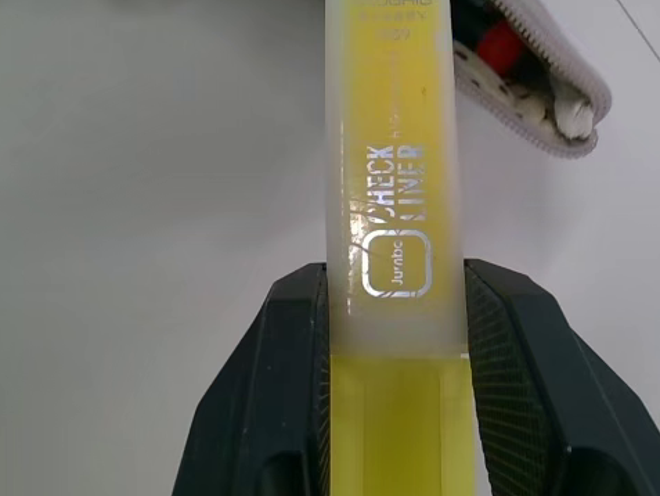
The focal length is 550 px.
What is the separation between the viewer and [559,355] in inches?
2.59

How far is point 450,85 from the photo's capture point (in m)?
0.100

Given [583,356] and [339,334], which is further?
[339,334]

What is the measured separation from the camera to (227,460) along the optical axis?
2.38 inches

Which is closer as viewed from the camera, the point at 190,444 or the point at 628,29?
the point at 190,444

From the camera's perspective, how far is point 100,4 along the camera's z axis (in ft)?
0.589

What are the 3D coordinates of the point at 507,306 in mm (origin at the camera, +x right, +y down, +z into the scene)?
(24, 8, 74)

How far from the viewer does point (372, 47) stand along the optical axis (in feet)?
0.330

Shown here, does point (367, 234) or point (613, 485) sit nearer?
point (613, 485)

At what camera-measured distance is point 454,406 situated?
0.092 meters

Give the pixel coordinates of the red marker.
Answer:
[501, 45]

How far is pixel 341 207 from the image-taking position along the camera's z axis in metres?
0.095

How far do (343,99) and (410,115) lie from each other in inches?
0.49

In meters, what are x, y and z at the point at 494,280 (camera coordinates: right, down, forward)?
(0.025, 0.005, 0.084)

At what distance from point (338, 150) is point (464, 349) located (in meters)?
0.041

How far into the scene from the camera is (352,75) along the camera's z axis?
10.0cm

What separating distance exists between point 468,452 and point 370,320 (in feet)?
0.092

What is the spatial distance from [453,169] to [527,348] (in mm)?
40

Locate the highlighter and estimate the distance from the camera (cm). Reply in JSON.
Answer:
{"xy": [385, 173], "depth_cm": 9.5}
